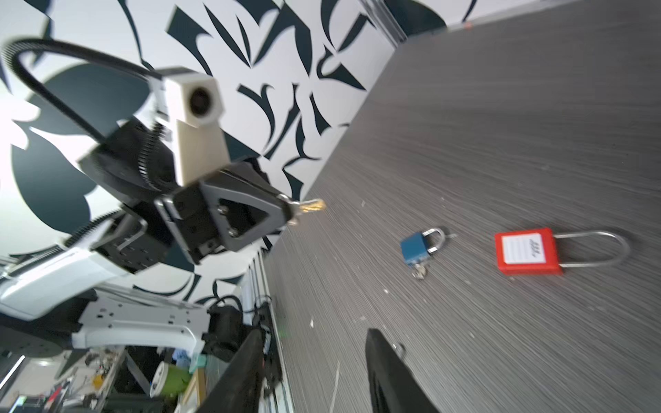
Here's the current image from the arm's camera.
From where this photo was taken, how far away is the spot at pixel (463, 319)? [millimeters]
264 mm

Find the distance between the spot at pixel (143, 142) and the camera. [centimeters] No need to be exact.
23 cm

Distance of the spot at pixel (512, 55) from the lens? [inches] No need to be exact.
14 in

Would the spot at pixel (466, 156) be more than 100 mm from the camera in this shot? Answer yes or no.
yes

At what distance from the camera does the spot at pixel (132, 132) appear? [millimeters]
224 mm

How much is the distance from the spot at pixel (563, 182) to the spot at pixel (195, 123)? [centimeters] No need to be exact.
36 cm

